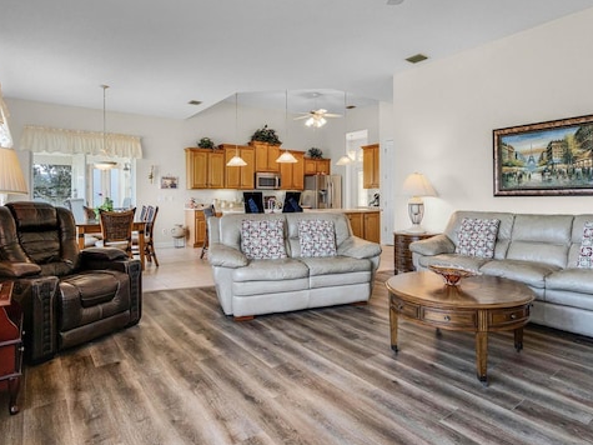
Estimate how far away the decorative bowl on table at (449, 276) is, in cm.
271.3
